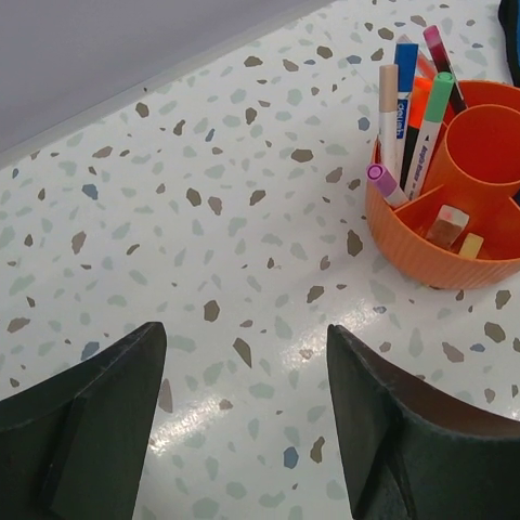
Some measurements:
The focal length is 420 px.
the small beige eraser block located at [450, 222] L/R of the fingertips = right
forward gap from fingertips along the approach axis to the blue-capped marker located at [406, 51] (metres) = 0.216
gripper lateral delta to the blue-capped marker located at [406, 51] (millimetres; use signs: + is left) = -104
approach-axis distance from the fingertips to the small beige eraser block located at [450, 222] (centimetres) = 14.0
